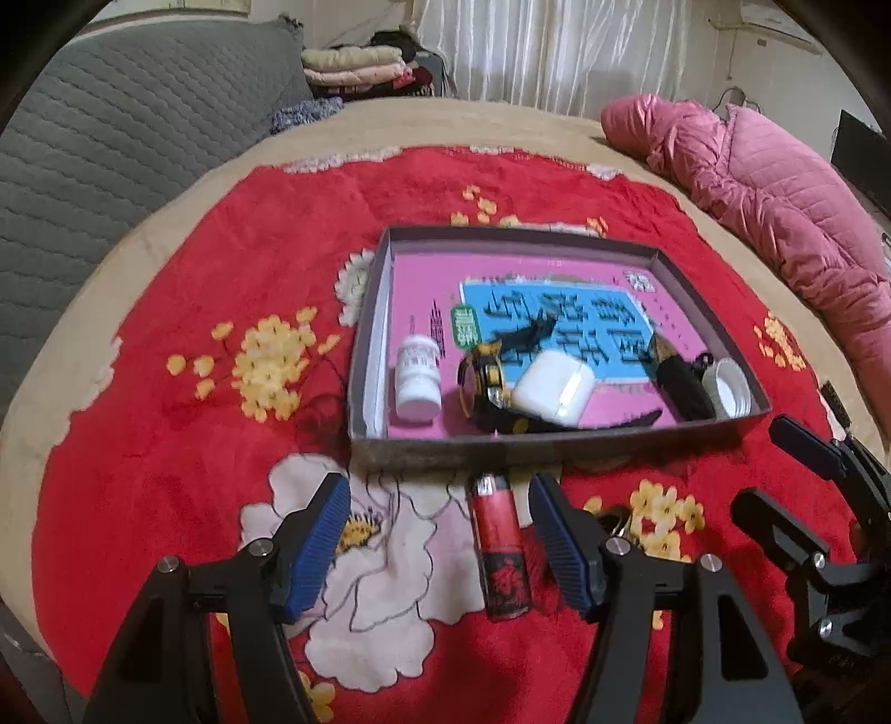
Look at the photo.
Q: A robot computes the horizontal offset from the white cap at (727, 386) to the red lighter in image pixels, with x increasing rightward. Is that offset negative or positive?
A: negative
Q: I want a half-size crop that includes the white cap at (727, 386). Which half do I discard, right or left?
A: left
